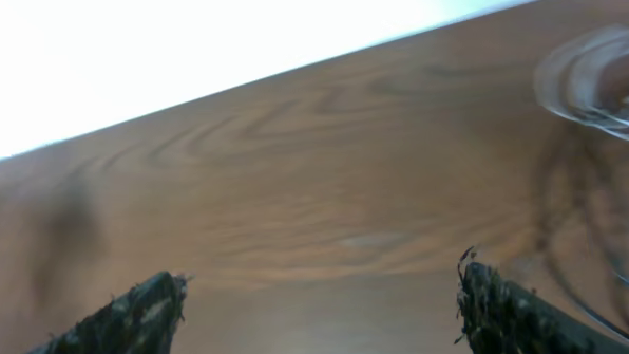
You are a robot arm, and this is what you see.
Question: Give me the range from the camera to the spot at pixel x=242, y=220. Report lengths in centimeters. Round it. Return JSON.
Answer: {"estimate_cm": 51}

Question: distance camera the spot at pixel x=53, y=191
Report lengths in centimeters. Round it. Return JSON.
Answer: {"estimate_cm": 69}

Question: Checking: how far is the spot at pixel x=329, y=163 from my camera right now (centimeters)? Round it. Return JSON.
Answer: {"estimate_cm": 50}

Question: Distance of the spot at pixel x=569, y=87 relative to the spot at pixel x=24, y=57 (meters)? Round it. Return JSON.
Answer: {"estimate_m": 0.77}

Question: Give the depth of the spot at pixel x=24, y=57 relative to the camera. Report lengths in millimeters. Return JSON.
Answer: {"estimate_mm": 519}

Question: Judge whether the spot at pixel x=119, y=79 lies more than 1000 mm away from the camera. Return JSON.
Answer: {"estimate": false}

